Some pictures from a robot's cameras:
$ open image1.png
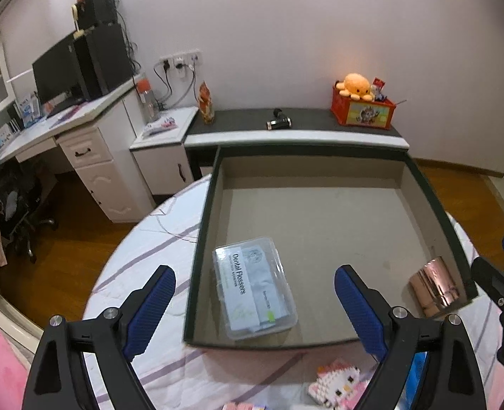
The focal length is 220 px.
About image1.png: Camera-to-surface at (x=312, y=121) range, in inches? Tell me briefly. I'd estimate 41.7 in.
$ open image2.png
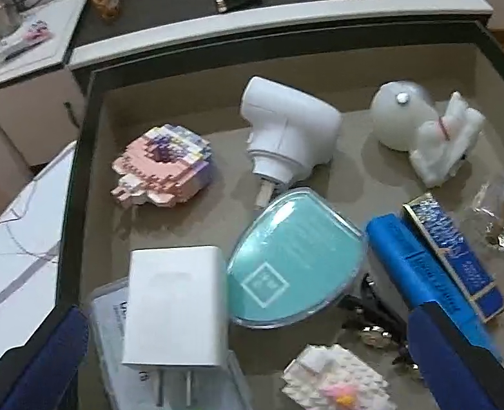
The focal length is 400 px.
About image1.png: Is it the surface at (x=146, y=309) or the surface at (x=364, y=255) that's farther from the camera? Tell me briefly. It would be the surface at (x=364, y=255).
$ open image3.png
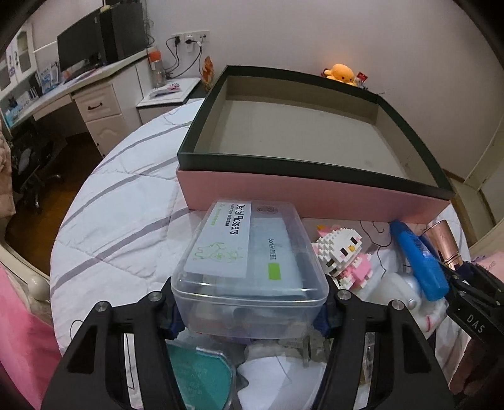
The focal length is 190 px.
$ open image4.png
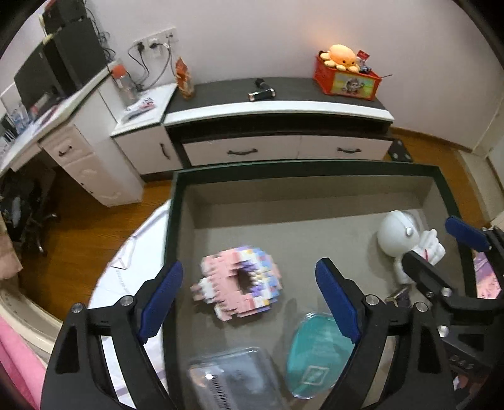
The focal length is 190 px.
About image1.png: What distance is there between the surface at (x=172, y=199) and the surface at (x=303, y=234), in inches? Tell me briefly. About 7.3 in apart.
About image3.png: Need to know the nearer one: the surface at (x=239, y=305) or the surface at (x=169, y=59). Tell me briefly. The nearer one is the surface at (x=239, y=305).
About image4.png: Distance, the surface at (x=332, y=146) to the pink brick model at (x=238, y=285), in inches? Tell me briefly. Estimated: 38.9 in.
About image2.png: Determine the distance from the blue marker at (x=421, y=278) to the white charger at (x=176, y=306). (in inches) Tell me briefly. 4.6 in or so.
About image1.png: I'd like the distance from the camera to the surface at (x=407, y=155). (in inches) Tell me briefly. Close to 10.2 in.
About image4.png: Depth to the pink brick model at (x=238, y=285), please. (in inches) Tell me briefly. Around 5.2 in.
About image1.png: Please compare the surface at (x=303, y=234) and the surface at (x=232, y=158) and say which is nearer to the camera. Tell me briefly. The surface at (x=303, y=234) is closer to the camera.
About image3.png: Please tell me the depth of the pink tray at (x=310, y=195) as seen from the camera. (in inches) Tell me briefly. Looks like 5.4 in.
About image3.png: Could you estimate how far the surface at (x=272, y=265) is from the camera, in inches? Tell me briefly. I'd estimate 3.2 in.
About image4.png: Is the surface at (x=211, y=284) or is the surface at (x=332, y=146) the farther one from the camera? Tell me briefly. The surface at (x=332, y=146) is deeper.
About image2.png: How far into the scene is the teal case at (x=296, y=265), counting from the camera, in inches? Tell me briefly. Estimated at 6.9 in.
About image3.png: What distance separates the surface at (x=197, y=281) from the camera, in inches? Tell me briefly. I'd estimate 2.8 in.
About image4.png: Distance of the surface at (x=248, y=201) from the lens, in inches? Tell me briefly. Close to 6.9 in.
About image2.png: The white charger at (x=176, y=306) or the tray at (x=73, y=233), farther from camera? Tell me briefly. My answer is the tray.
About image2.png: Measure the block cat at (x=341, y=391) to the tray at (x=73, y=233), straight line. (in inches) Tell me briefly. It comes to 5.5 in.
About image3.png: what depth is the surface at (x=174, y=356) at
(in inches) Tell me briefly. Somewhere near 2.8 in.
